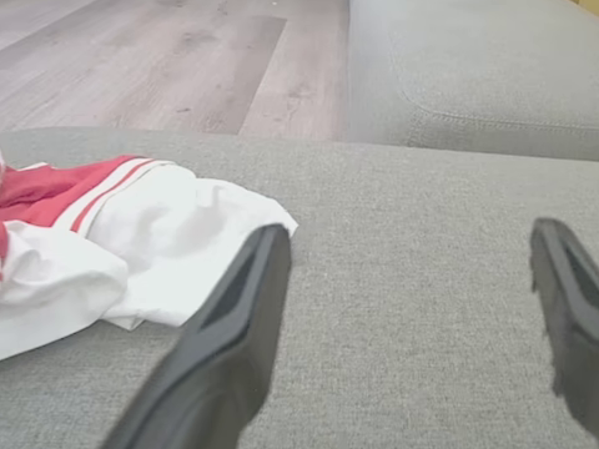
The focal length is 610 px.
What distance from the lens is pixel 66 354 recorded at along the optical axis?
28.8cm

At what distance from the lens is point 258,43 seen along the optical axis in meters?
2.12

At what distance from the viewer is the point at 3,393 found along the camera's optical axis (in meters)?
0.27

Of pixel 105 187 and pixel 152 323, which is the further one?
pixel 105 187

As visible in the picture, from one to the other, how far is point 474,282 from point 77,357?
0.20 metres

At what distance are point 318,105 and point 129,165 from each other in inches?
50.87

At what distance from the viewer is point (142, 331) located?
301mm

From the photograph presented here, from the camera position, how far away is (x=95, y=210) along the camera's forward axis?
0.33 metres

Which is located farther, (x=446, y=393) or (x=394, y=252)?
(x=394, y=252)

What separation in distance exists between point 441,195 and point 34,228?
25.0 cm

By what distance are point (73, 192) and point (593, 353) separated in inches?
12.33

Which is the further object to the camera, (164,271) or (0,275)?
(164,271)

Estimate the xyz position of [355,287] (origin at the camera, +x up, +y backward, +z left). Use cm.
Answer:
(-3.3, -32.6, -3.0)

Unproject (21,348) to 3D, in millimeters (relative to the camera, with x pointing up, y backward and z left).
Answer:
(-52, -281, 115)

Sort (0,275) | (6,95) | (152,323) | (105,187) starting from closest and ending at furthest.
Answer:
(0,275) → (152,323) → (105,187) → (6,95)

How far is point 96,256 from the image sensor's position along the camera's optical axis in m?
0.30

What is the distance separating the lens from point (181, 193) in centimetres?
34.7

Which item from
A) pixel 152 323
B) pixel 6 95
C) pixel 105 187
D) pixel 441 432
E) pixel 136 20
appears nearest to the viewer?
pixel 441 432

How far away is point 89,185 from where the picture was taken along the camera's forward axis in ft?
1.15

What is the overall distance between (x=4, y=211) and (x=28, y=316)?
70 mm

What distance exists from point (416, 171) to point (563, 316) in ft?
1.27

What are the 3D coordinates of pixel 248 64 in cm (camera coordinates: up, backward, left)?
(49.1, -188.5, 15.1)

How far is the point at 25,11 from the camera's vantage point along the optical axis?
2.24 metres
